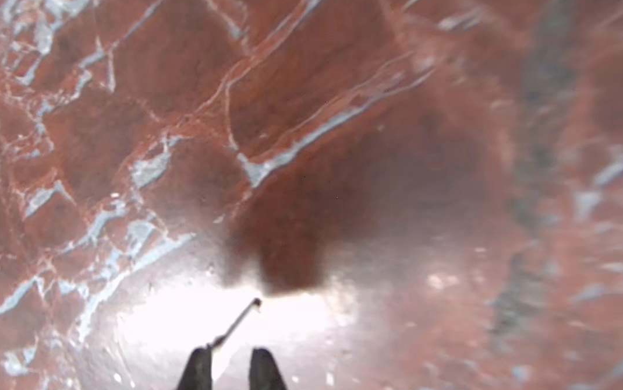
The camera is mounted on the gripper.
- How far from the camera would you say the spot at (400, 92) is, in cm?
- 9.6 centimetres.
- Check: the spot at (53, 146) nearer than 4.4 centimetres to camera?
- No
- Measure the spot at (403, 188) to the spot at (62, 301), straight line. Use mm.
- About 104 millimetres, straight-line.
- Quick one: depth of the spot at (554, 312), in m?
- The spot at (554, 312) sits about 0.120 metres away.
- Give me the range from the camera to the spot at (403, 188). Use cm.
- Approximately 10.5 centimetres.
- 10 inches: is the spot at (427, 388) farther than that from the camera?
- No
